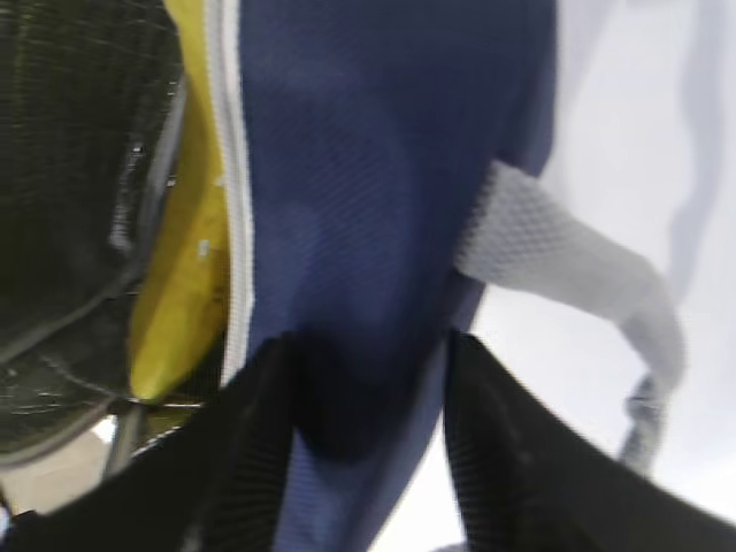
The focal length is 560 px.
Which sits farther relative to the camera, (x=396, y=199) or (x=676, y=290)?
(x=676, y=290)

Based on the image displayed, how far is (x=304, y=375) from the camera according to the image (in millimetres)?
121

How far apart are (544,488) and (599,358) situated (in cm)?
20.4

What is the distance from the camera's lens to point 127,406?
0.837 ft

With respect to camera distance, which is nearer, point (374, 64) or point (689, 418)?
point (374, 64)

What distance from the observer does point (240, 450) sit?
0.078m

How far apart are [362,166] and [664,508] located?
7.3 centimetres

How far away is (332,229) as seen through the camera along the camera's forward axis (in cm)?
11.4

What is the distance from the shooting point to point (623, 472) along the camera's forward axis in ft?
0.235

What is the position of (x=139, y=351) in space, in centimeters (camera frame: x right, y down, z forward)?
(-10.5, 4.4, 25.8)

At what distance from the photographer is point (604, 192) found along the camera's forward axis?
0.250 meters

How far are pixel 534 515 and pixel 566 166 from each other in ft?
0.713

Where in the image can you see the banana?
[185, 276]

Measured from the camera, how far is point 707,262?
0.230 m

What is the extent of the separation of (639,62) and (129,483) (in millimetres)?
248

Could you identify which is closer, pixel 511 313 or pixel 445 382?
pixel 445 382

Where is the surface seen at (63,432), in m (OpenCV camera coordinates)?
(-0.128, 0.075, 0.238)

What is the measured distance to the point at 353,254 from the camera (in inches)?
4.43
